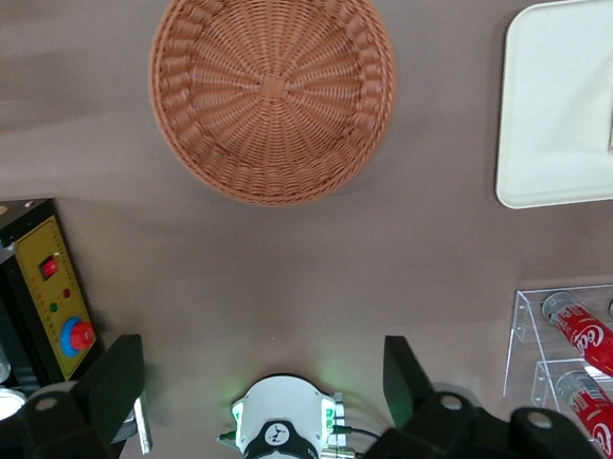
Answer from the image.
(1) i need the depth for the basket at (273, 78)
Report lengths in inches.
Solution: 20.4 in
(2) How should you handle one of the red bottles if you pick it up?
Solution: Grip it firmly but gently, without shaking
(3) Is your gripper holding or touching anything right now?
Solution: No, my gripper is open and isn't holding anything.
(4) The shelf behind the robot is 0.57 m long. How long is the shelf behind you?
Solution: The shelf behind me is 0.57 m long.
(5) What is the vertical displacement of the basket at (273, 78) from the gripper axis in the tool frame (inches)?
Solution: Up 6.2 in
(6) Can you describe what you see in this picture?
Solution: I see a grey surface with a round woven basket, a white tray, a clear rack of red bottles, a black and yellow box with a red button, a white device with green lights, and my black gripper fingers at the bottom.
